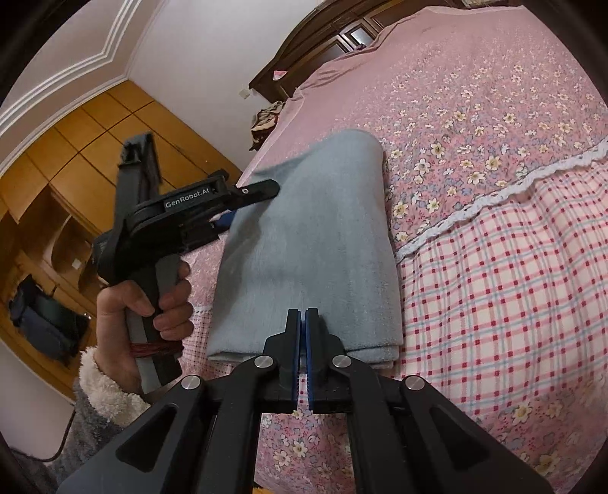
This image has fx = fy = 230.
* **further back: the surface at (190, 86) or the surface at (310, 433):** the surface at (190, 86)
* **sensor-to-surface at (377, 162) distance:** 7.6 inches
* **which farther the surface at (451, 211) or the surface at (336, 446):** the surface at (451, 211)
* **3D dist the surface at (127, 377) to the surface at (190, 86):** 112.7 inches
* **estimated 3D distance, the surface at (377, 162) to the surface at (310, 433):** 8.8 inches
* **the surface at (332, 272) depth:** 6.0 inches
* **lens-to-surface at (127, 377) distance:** 5.8 inches
